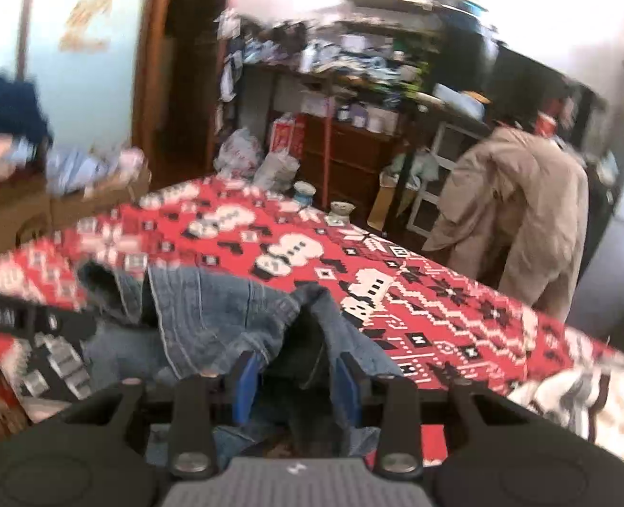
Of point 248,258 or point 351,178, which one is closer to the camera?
point 248,258

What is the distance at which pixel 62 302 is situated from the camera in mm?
330

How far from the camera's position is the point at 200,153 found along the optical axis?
218.3 cm

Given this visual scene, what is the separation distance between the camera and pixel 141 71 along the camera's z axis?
1.479 metres

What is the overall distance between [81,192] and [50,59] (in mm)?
638

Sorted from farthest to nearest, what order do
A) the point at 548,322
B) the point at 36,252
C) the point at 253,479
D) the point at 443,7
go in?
the point at 443,7 > the point at 548,322 > the point at 36,252 > the point at 253,479

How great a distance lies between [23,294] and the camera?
320 mm

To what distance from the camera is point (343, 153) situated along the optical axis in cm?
184.1

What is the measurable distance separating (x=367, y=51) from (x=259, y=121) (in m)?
0.979

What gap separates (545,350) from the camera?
442 millimetres

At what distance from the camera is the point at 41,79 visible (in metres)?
1.035

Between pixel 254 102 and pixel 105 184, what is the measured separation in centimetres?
146.9

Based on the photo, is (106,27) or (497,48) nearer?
(106,27)

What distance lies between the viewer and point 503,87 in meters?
1.562

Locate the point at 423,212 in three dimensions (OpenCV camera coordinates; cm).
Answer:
(64.0, -23.6, 195.0)

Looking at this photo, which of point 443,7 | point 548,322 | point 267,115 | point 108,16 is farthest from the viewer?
point 267,115

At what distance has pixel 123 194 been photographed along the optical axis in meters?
1.356

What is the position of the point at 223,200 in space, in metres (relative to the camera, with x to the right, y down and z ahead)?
(-0.163, -0.100, 0.638)

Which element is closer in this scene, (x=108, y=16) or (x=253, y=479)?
(x=253, y=479)

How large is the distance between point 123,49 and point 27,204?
0.913 meters

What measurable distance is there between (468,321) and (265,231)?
34.5cm

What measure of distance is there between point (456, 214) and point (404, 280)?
0.694 metres

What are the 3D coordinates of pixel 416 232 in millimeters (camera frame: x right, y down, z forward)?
(605, -128, 1985)
